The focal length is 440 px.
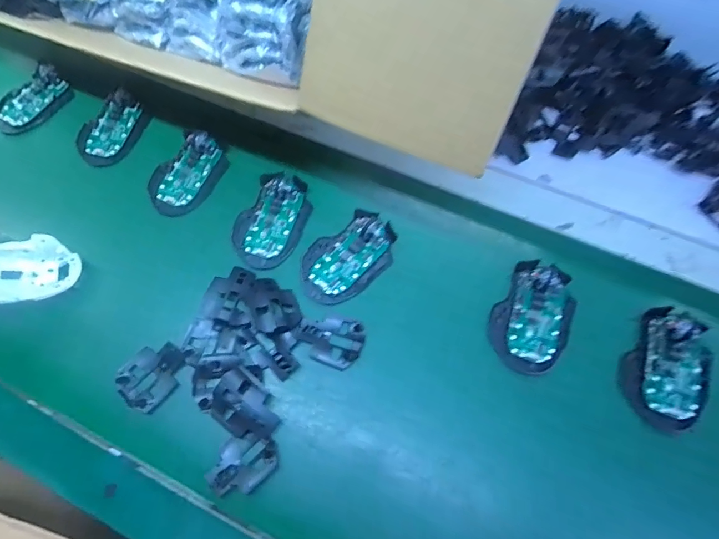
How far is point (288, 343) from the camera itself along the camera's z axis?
0.44m

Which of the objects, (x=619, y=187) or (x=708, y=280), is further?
(x=619, y=187)

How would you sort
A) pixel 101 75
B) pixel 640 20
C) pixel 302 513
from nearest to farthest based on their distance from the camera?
pixel 302 513 → pixel 640 20 → pixel 101 75

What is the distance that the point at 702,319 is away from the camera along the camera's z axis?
0.45m

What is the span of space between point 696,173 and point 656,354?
0.758ft

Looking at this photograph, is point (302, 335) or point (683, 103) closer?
point (302, 335)

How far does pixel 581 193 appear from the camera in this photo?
0.53 metres

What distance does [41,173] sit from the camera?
1.653 feet

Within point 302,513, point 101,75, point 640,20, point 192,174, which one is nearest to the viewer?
point 302,513

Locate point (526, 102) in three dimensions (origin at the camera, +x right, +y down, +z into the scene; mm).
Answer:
(200, -203, 551)

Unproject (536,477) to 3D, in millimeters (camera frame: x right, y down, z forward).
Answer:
(198, 237, 516)

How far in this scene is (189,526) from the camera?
378mm

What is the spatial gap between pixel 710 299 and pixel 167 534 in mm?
565

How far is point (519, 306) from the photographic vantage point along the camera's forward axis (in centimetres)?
46.3

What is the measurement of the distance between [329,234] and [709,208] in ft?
1.38

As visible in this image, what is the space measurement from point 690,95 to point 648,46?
0.251 feet

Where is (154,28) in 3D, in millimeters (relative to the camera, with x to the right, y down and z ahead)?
(-226, -264, 463)

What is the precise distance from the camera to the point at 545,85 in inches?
21.85

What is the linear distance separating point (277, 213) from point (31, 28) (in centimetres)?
32.5

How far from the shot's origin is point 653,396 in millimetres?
429

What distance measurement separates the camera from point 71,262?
450 mm

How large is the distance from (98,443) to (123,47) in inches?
16.46

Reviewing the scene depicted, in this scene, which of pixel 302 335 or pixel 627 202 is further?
pixel 627 202
